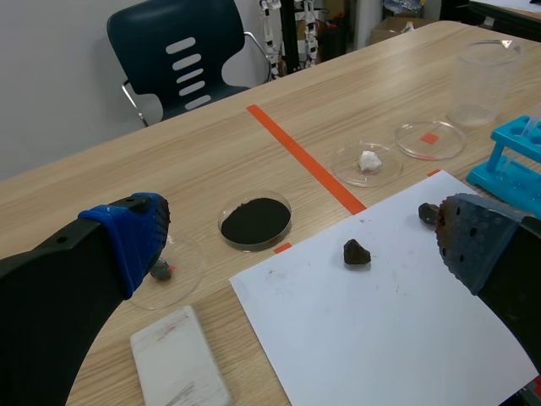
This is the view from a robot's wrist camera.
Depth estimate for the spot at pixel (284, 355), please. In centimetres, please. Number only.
28.1
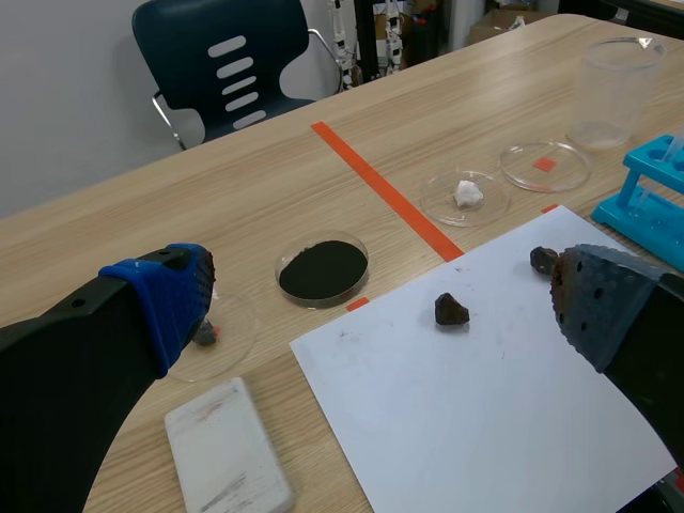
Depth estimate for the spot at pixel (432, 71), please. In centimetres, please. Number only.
66.1
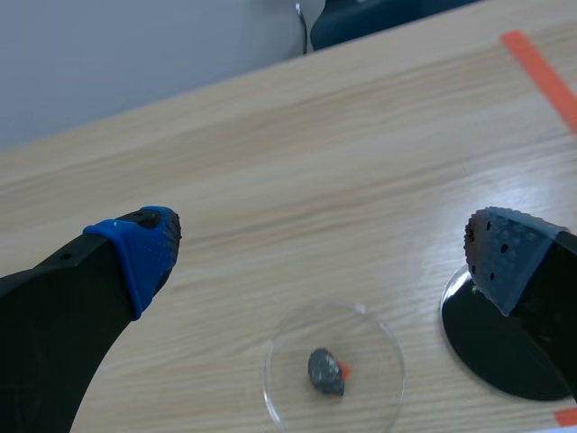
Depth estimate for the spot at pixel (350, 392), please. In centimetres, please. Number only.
21.8
